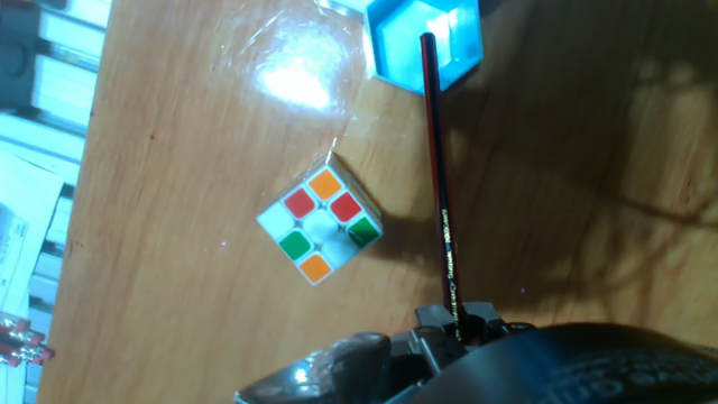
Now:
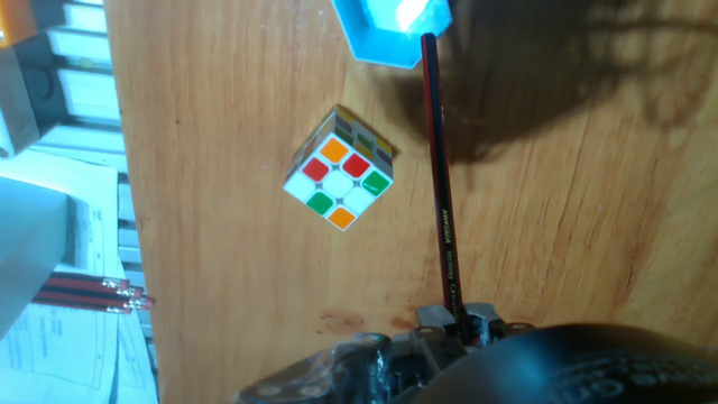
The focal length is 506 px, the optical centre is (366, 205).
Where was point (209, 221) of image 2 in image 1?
[152, 261]
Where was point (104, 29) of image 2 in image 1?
[104, 23]
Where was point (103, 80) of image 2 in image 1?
[84, 75]
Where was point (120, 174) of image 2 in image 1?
[66, 186]
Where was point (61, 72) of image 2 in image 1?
[39, 57]
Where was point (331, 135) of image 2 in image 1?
[325, 167]
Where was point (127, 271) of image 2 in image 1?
[32, 308]
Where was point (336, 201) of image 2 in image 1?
[313, 246]
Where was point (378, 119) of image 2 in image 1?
[373, 175]
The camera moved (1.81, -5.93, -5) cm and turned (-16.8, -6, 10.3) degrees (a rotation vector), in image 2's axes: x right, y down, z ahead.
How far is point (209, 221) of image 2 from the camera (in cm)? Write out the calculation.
In image 1: (152, 261)
Lens distortion: small
With the camera's turn undone = (152, 261) rotated by (16.8, 6, -10.3) degrees = (212, 144)
Disparity in y = 144 - 221 = -77 px
Pixels from centre = 144 - 205 = -61 px
Depth = (focal length × move down - pixels from centre × move ahead) / disparity = (506 × (-5.93) - (-61) × (-5)) / (-77) = (-3000.58 - 305) / (-77) = -3305.58 / (-77) = 42.9 cm
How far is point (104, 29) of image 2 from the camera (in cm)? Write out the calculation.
In image 1: (104, 23)
Lens distortion: small
With the camera's turn undone = (104, 23) rotated by (16.8, 6, -10.3) degrees = (91, -99)
Disparity in y = -99 - 29 = -128 px
Pixels from centre = -99 - 205 = -304 px
Depth = (focal length × move down - pixels from centre × move ahead) / disparity = (506 × (-5.93) - (-304) × (-5)) / (-128) = (-3000.58 - 1520) / (-128) = -4520.58 / (-128) = 35.3 cm
